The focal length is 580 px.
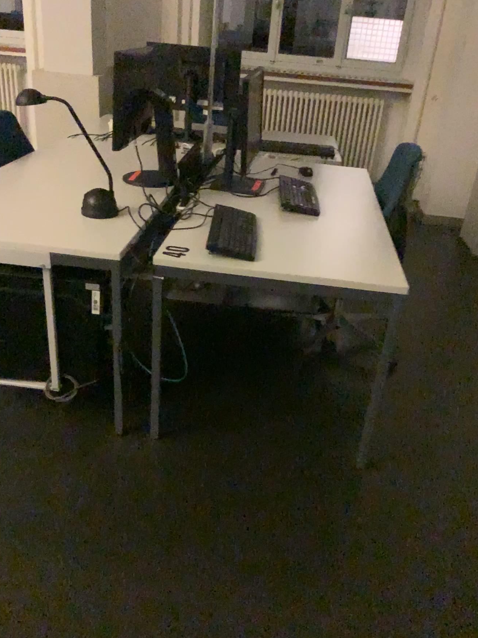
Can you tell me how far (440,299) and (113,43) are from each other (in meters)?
3.26

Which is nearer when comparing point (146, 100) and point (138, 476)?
point (138, 476)

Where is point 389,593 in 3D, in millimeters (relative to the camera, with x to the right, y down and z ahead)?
(427, 781, 1655)

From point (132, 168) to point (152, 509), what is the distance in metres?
1.67

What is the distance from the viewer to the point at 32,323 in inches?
80.1

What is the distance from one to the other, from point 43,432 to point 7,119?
1512 mm

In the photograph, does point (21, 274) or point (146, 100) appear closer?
point (21, 274)

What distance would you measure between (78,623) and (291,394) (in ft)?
4.26

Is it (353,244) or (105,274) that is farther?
(353,244)

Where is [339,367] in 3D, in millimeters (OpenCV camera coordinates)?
(478, 229, 2743)

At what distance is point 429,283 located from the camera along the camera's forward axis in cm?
376

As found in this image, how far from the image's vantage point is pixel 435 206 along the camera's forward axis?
485 cm

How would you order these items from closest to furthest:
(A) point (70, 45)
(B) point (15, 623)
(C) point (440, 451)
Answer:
(B) point (15, 623) → (C) point (440, 451) → (A) point (70, 45)

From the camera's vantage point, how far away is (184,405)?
239 centimetres

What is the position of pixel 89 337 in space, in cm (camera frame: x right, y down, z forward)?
(-54, 7, 207)

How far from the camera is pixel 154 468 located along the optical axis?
2.04 meters

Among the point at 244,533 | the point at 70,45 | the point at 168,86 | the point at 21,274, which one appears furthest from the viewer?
the point at 70,45

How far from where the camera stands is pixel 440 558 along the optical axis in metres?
1.79

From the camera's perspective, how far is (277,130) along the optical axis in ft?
15.1

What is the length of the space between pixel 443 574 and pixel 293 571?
0.45 metres

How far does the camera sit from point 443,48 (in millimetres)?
4425

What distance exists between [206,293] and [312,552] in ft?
5.38

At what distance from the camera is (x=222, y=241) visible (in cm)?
198
